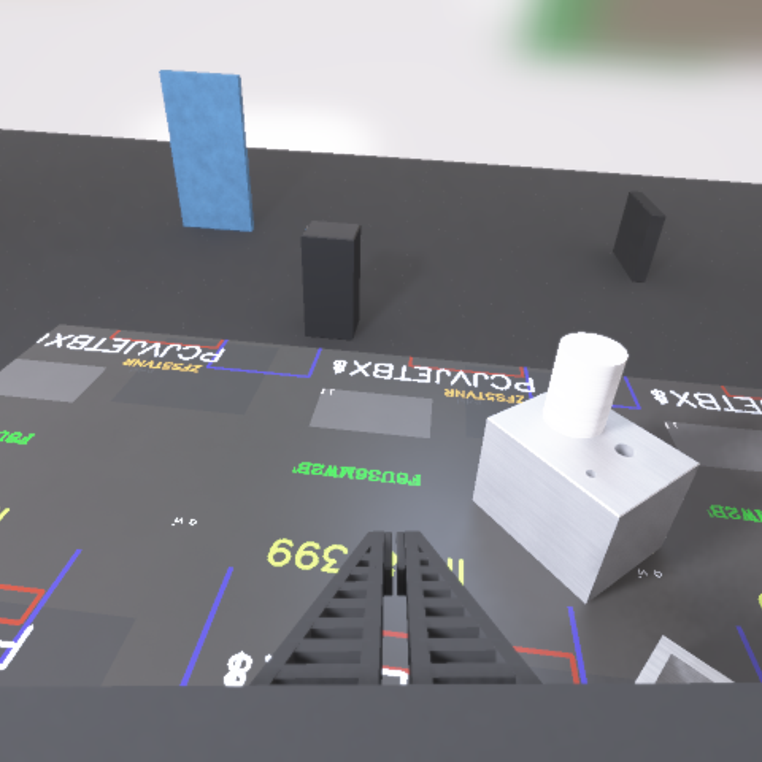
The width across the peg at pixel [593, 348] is 28mm.
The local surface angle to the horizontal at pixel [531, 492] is 90°.
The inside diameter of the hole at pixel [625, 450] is 9mm.
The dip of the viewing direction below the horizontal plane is 34°.
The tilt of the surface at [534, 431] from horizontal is 0°.
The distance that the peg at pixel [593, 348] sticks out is 37mm.
